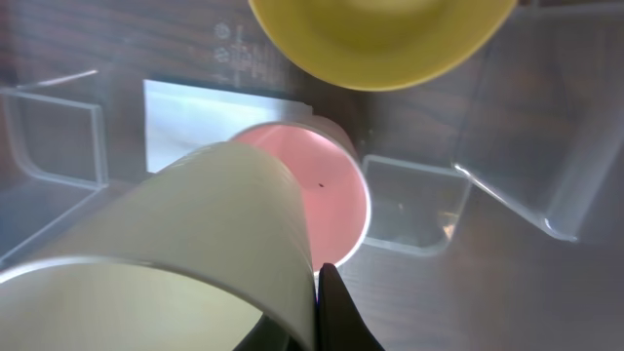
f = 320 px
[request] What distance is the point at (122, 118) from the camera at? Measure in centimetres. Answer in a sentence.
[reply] The distance between the lens and the point at (122, 118) is 24.3 cm.
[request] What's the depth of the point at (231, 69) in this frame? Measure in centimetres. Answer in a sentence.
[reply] The photo places the point at (231, 69) at a depth of 21.9 cm.
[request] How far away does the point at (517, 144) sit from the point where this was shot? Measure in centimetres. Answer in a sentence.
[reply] Looking through the camera, the point at (517, 144) is about 21.2 cm away.
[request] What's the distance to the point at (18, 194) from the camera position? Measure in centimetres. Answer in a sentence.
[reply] The distance from the camera to the point at (18, 194) is 28.2 cm.
